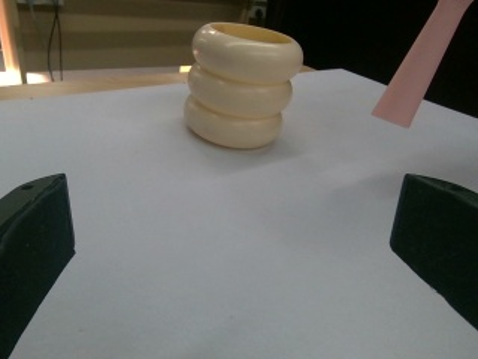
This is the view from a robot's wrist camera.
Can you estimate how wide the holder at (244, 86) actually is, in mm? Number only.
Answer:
95
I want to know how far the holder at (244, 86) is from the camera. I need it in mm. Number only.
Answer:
279
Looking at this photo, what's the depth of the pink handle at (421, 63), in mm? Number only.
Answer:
239
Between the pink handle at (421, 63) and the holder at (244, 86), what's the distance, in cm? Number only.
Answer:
13.3
